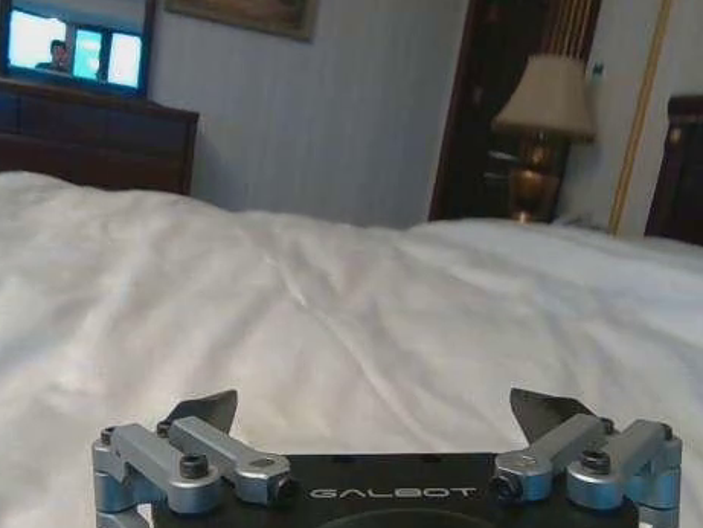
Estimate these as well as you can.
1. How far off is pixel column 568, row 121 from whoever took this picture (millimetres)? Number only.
2403
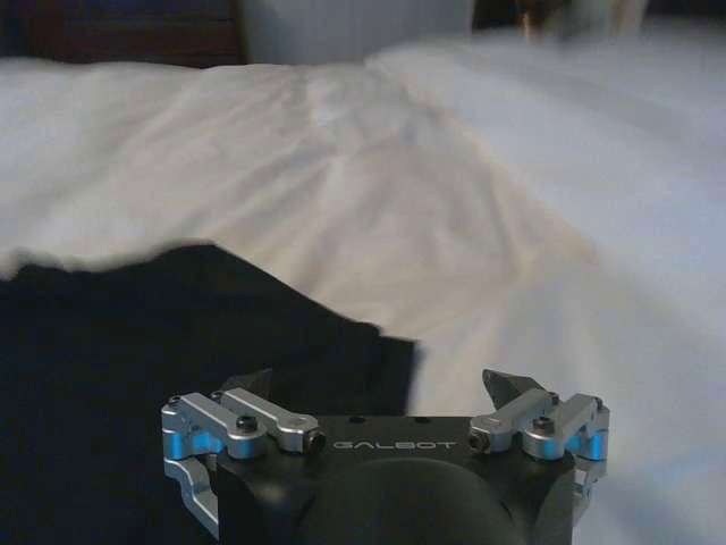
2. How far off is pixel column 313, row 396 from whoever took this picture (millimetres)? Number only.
260
